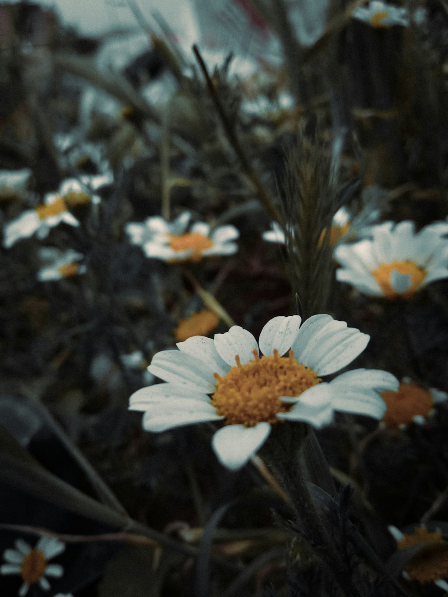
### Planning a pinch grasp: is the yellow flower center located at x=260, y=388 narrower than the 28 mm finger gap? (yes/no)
Yes.

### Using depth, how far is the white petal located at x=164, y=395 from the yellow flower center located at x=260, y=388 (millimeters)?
13 mm.

